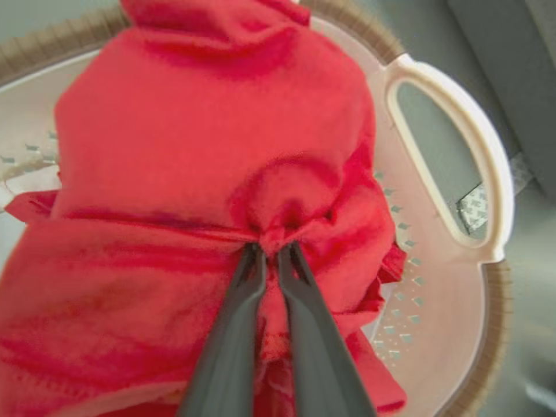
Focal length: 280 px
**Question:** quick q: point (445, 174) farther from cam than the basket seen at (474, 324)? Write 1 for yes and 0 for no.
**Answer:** 1

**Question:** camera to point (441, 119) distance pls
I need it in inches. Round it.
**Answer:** 13 inches

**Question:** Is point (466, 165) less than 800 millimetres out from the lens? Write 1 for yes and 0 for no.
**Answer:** 1

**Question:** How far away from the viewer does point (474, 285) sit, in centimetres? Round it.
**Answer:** 14 centimetres

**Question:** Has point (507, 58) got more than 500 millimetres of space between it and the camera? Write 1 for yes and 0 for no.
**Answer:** 0

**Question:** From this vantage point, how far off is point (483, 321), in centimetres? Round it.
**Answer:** 13 centimetres

